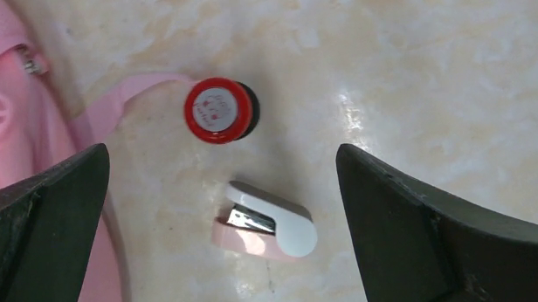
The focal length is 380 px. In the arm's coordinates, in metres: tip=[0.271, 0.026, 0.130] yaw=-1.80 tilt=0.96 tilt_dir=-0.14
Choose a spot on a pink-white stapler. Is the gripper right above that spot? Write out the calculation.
Pink-white stapler: at (265, 220)
Going straight down, the gripper lands at: (246, 141)
Gap right in the picture: about 0.013 m
Gap up in the picture: about -0.049 m
Picture right, in the arm's axes = (cos(yaw), sin(yaw)) = (cos(-1.80), sin(-1.80)) = (-0.227, -0.974)
Picture up, in the arm's axes = (-sin(yaw), cos(yaw)) = (0.974, -0.227)
Move = gap right * picture right + gap up * picture up = 0.013 * (-0.227, -0.974) + (-0.049) * (0.974, -0.227) = (-0.051, -0.002) m
Target = tip + move = (0.271, 0.026) + (-0.051, -0.002) = (0.220, 0.024) m
Distance to move = sqrt((-0.051)^2 + (-0.002)^2) = 0.051 m
Lined up (within 0.02 m)? 0.051 >= 0.02, so no
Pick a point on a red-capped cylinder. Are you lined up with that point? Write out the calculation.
Red-capped cylinder: at (216, 110)
Going straight down, the gripper lands at: (246, 141)
Gap right in the picture: about -0.010 m
Gap up in the picture: about 0.018 m
Picture right, in the arm's axes = (cos(yaw), sin(yaw)) = (cos(-1.80), sin(-1.80)) = (-0.227, -0.974)
Picture up, in the arm's axes = (-sin(yaw), cos(yaw)) = (0.974, -0.227)
Move = gap right * picture right + gap up * picture up = -0.010 * (-0.227, -0.974) + 0.018 * (0.974, -0.227) = (0.020, 0.006) m
Target = tip + move = (0.271, 0.026) + (0.020, 0.006) = (0.291, 0.032) m
Distance to move = sqrt(0.020^2 + 0.006^2) = 0.021 m
Lined up (within 0.02 m)? 0.021 >= 0.02, so no
